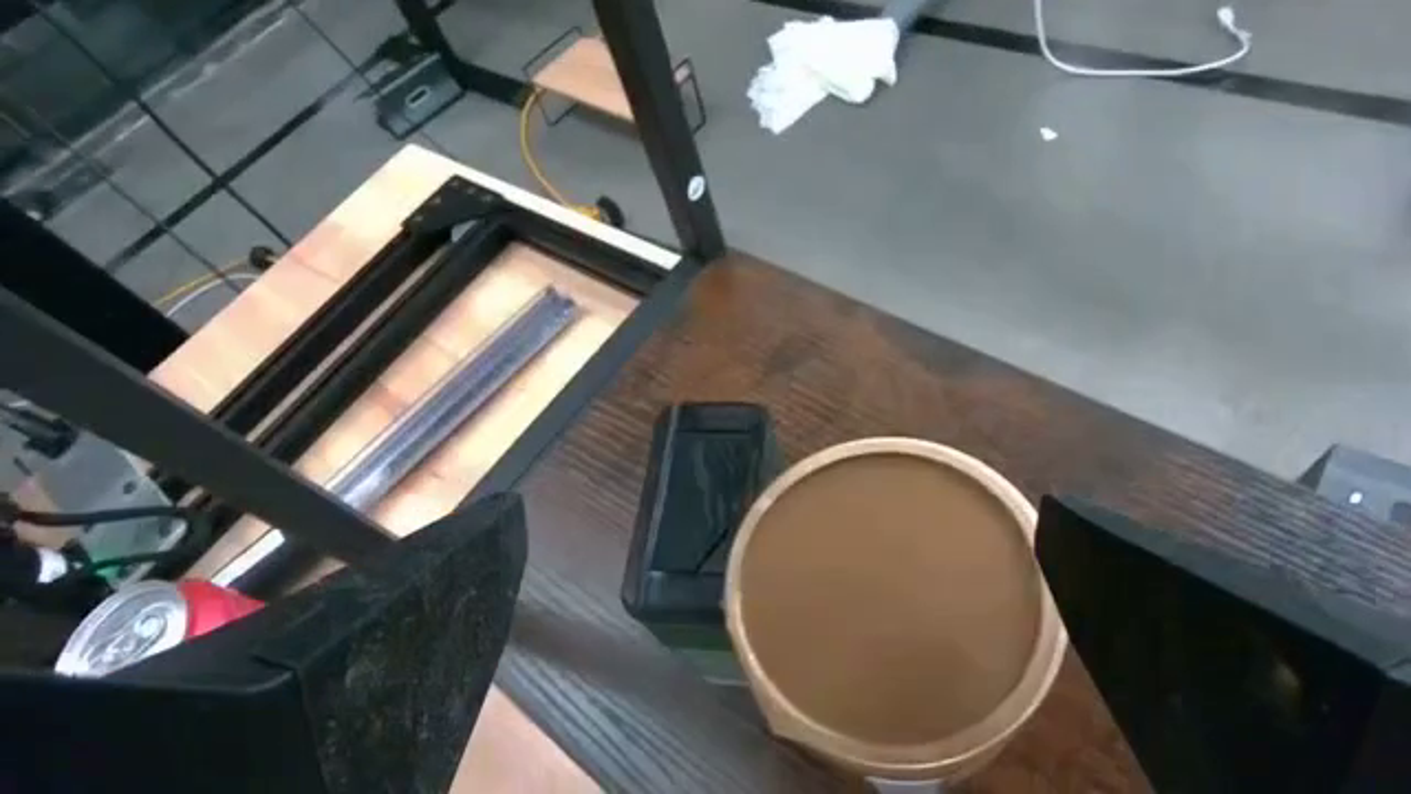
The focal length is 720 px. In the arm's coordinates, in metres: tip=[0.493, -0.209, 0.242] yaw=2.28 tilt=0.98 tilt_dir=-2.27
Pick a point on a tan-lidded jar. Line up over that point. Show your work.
Tan-lidded jar: at (882, 596)
Where the gripper would land: (810, 579)
Offset right in the image ≈ 0.012 m
Offset up in the image ≈ -0.004 m
Image right, in the arm's axes = (cos(yaw), sin(yaw)) = (cos(2.28), sin(2.28)) = (-0.651, 0.759)
Image up, in the arm's axes = (-sin(yaw), cos(yaw)) = (-0.759, -0.651)
Move = offset right × image right + offset up × image up = 0.012 × (-0.651, 0.759) + (-0.004) × (-0.759, -0.651) = (-0.005, 0.012) m
Target = tip + move = (0.493, -0.209) + (-0.005, 0.012) = (0.488, -0.197) m
Length of the move = √((-0.005)² + 0.012²) = 0.013 m
Lined up already (within 0.02 m)? 0.013 < 0.02, so yes
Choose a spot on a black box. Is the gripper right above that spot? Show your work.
Black box: at (695, 506)
Where the gripper would land: (810, 579)
Offset right in the image ≈ -0.029 m
Offset up in the image ≈ 0.032 m
Image right, in the arm's axes = (cos(yaw), sin(yaw)) = (cos(2.28), sin(2.28)) = (-0.651, 0.759)
Image up, in the arm's axes = (-sin(yaw), cos(yaw)) = (-0.759, -0.651)
Move = offset right × image right + offset up × image up = -0.029 × (-0.651, 0.759) + 0.032 × (-0.759, -0.651) = (-0.005, -0.043) m
Target = tip + move = (0.493, -0.209) + (-0.005, -0.043) = (0.488, -0.252) m
Length of the move = √((-0.005)² + (-0.043)²) = 0.043 m
Lined up (within 0.02 m)? 0.043 ≥ 0.02, so no
